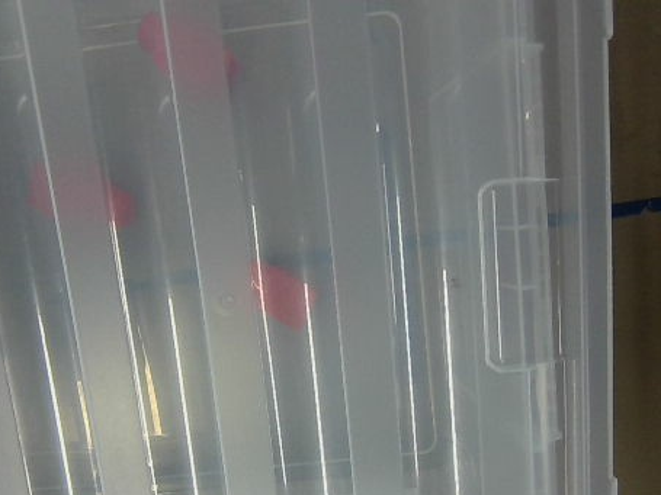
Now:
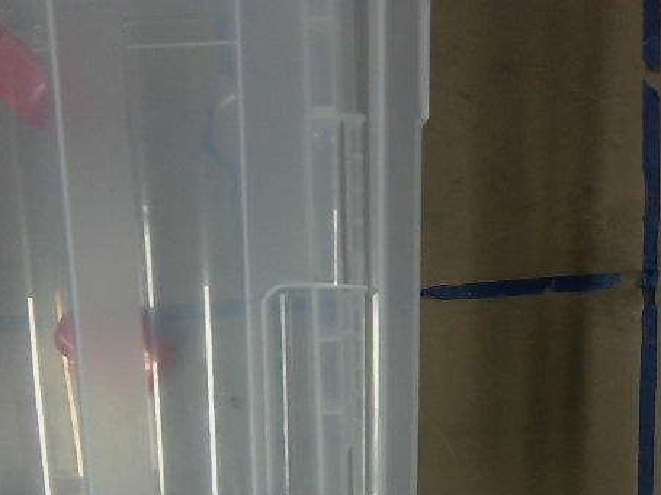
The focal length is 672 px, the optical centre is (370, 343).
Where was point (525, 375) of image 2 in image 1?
[628, 288]
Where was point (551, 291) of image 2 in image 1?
[648, 211]
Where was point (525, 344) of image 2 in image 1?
[627, 260]
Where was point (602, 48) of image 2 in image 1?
out of view
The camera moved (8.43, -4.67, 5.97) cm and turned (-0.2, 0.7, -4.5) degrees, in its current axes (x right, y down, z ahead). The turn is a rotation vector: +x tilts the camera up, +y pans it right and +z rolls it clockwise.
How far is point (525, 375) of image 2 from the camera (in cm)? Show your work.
Match in image 1: (628, 288)
Lens distortion: small
Without the rotation = (628, 288) rotated by (0.2, -0.7, 4.5) degrees = (622, 306)
Parallax in x = 622 - 525 = 97 px
Pixels from centre = 622 - 370 = 252 px
Depth = (focal length × move right - pixels from centre × move ahead) / parallax = (672 × 8.43 - 252 × 5.97) / 97 = (5664.96 - 1504.44) / 97 = 4160.52 / 97 = 42.9 cm
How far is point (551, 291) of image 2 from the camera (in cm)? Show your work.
Match in image 1: (648, 211)
Lens distortion: small
Without the rotation = (648, 211) rotated by (0.2, -0.7, 4.5) degrees = (648, 231)
Parallax in x = 648 - 551 = 97 px
Pixels from centre = 648 - 370 = 278 px
Depth = (focal length × move right - pixels from centre × move ahead) / parallax = (672 × 8.43 - 278 × 5.97) / 97 = (5664.96 - 1659.66) / 97 = 4005.3 / 97 = 41.3 cm
